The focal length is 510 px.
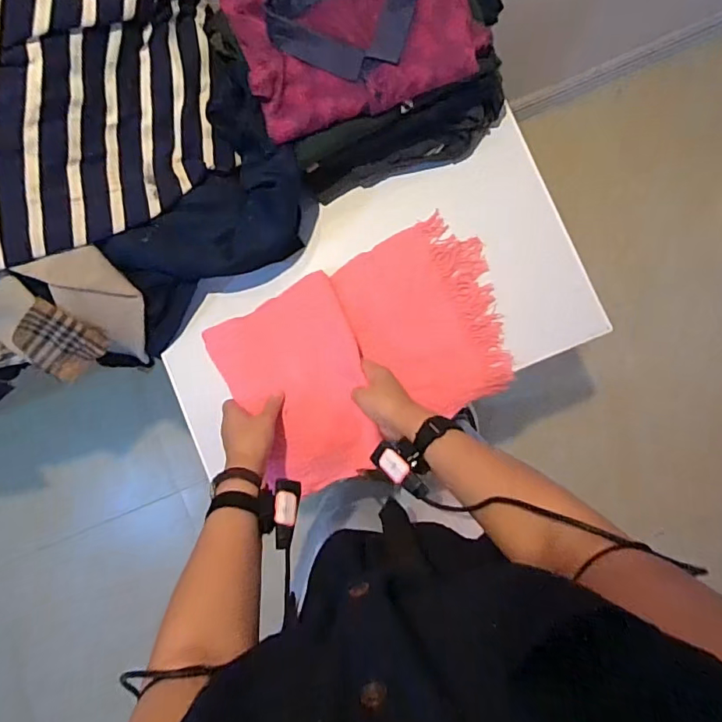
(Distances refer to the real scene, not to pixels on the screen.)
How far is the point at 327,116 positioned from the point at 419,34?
0.138 meters

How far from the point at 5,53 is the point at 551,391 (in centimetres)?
126.2

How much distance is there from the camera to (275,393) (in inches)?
26.94

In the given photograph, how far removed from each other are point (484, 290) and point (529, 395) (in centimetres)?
72.3

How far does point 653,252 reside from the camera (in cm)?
142.3

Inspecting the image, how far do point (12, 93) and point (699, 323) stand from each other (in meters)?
1.629

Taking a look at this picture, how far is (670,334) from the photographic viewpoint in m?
1.449

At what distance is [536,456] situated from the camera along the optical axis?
133.5 cm

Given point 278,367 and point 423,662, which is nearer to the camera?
point 423,662

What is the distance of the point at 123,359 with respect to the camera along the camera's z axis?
2.486 feet

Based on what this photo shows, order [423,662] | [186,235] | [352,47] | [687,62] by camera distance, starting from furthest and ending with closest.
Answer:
[687,62] > [186,235] > [352,47] > [423,662]

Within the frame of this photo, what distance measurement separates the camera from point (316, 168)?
0.644 metres

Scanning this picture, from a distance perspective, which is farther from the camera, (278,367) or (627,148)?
(627,148)

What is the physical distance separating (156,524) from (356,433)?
3.320 feet

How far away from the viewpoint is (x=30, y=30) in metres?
0.541

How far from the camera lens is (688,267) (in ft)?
4.712

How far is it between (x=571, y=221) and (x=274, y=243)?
3.429 ft

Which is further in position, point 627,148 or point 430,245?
point 627,148

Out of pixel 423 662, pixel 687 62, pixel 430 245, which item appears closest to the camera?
pixel 423 662

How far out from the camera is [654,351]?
4.741ft

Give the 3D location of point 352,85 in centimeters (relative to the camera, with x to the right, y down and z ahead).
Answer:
(-0.9, -31.2, 57.4)

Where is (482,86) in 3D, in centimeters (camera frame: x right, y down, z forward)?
(15.1, -34.1, 63.2)

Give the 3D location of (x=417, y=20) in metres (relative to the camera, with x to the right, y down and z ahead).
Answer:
(0.065, -0.389, 0.580)
